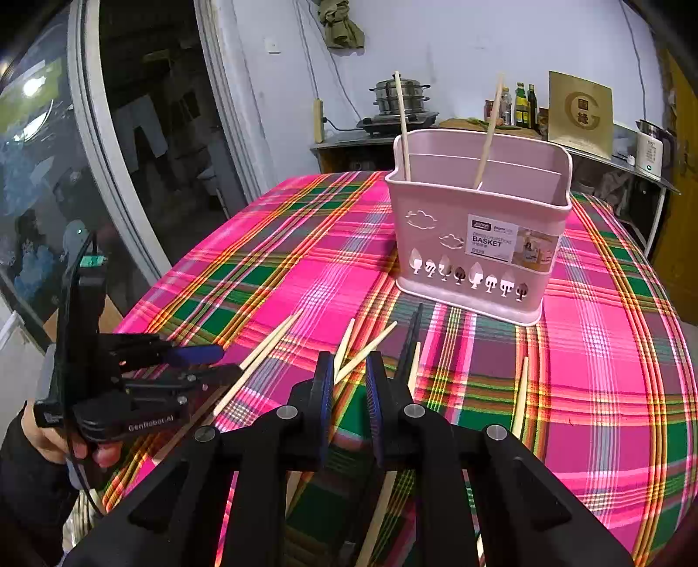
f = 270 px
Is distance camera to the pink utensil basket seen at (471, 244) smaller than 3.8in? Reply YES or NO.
NO
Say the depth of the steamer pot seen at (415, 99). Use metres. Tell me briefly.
The depth of the steamer pot seen at (415, 99) is 1.004m.
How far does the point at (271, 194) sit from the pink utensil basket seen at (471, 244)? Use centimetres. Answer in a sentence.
A string stretched from the pink utensil basket seen at (471, 244) to the point at (271, 194) would measure 52.2cm.
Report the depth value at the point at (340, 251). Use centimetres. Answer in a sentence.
Along the camera's viewing axis, the point at (340, 251) is 33.4cm out.
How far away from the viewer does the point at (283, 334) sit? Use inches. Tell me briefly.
The depth of the point at (283, 334) is 9.6in.
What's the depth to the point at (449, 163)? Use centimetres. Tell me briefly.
Measured from the camera, the point at (449, 163) is 19.5cm away.
